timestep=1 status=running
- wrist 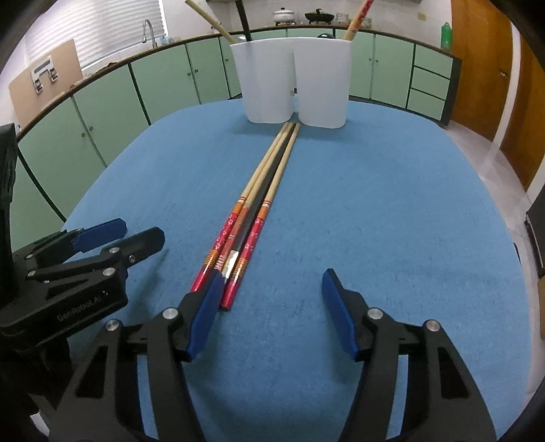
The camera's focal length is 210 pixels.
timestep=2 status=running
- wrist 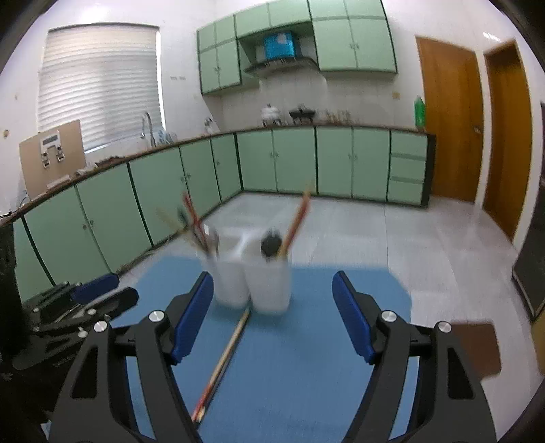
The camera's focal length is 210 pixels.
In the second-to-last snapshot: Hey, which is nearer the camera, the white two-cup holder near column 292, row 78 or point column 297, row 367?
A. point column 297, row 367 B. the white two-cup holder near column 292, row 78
A
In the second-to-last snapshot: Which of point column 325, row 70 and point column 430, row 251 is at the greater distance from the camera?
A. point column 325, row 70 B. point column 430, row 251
A
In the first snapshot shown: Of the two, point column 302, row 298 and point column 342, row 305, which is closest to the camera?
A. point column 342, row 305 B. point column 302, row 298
A
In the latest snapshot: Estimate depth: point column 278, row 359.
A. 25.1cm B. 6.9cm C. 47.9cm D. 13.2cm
A
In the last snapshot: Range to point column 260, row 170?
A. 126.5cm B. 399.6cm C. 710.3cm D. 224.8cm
D
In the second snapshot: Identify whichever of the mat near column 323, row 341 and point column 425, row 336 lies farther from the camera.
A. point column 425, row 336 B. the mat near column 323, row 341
B
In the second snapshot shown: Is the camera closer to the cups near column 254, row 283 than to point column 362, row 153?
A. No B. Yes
B
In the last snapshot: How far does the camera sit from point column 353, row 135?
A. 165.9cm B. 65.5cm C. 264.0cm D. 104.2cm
A
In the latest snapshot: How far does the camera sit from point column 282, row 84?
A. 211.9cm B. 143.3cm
A
